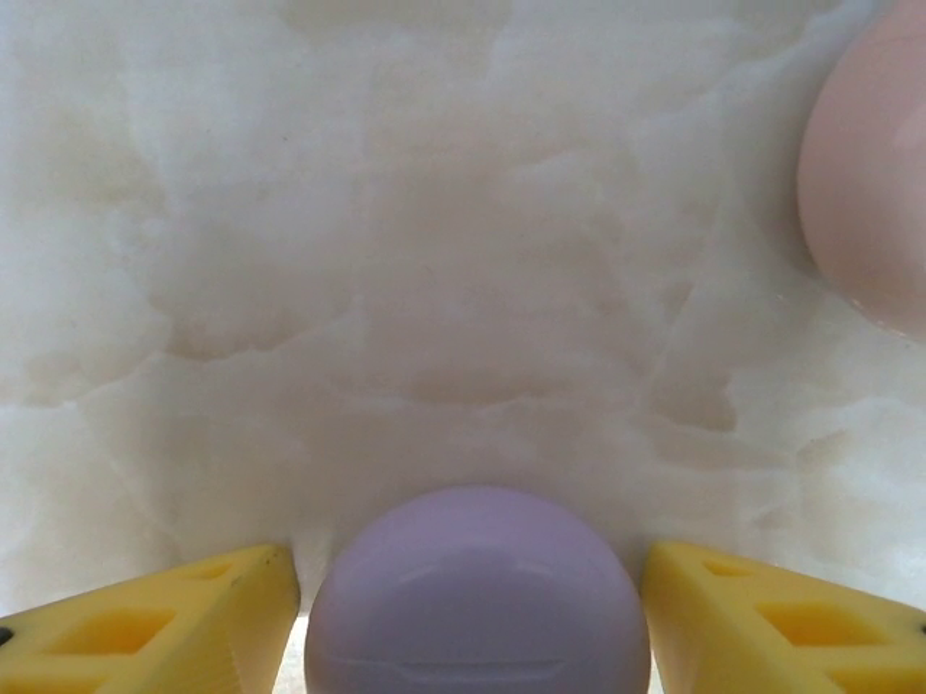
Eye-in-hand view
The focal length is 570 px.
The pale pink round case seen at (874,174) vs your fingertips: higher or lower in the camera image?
higher
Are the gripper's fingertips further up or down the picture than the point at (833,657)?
up
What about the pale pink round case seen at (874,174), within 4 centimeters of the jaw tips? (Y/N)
N
